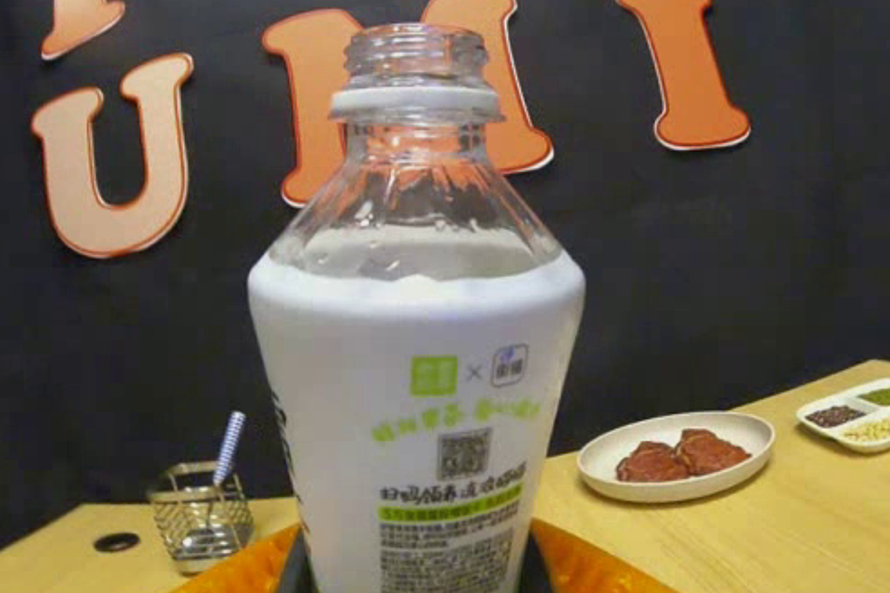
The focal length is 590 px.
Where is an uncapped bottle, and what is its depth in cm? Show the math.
Location: (415, 470)
Endpoints: (278, 413), (570, 358)
Apparent size = √((570 − 278)² + (413 − 358)²) = 297 px
Actual size ≈ 4.9 cm
Distance from the camera = focal length × actual size / apparent size = 590 × 4.9 / 297 = 9.7 cm
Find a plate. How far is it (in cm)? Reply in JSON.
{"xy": [677, 458], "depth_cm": 44.6}
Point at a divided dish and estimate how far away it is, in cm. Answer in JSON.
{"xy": [881, 414], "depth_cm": 38.8}
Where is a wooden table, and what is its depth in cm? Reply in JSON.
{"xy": [871, 559], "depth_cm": 22.0}
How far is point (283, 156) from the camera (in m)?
0.71
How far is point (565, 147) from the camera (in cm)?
69.7
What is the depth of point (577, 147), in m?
0.70
